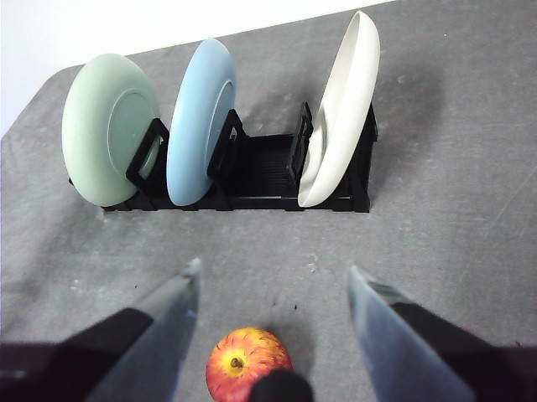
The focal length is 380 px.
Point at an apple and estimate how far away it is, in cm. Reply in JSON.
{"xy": [245, 364], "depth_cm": 31.3}
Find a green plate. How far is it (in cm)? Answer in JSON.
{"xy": [105, 126], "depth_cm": 43.2}
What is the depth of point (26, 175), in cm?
70.8
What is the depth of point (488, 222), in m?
0.369
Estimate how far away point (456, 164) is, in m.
0.415
